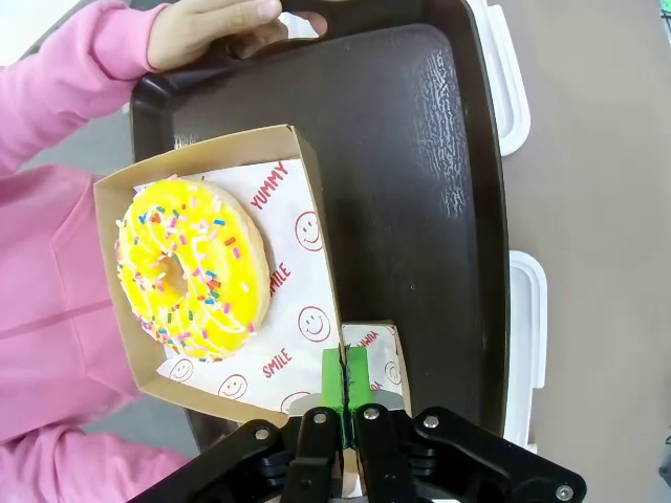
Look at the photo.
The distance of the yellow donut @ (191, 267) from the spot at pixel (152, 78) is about twenty-two centimetres.
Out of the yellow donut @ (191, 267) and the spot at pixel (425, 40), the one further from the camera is the spot at pixel (425, 40).
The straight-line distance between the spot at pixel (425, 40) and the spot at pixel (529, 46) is twenty-four centimetres.
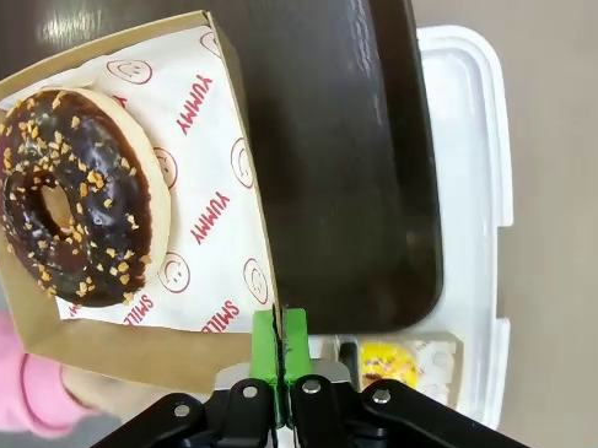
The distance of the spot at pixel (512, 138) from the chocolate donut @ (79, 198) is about thirty-seven centimetres.
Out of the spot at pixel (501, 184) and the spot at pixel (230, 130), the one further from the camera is the spot at pixel (501, 184).
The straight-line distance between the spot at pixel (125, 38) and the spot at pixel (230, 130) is five centimetres.
